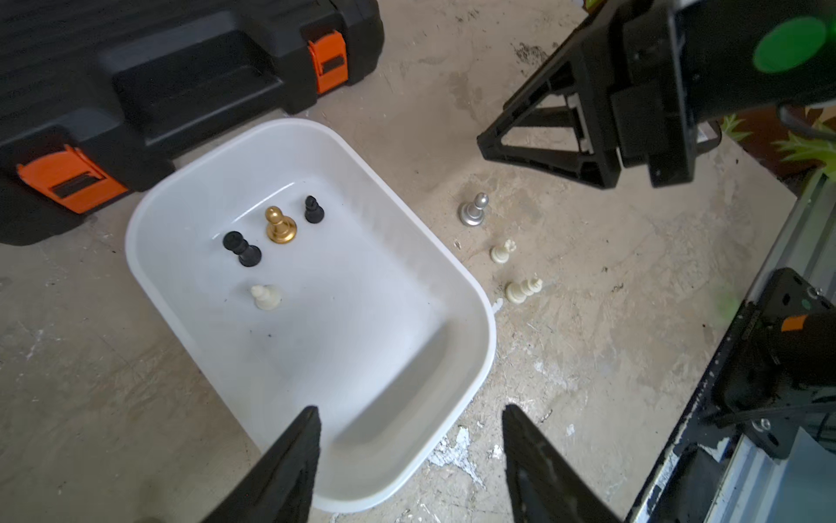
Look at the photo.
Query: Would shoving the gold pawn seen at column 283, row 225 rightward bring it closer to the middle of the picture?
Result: yes
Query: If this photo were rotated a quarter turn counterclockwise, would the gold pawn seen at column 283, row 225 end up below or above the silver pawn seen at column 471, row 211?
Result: below
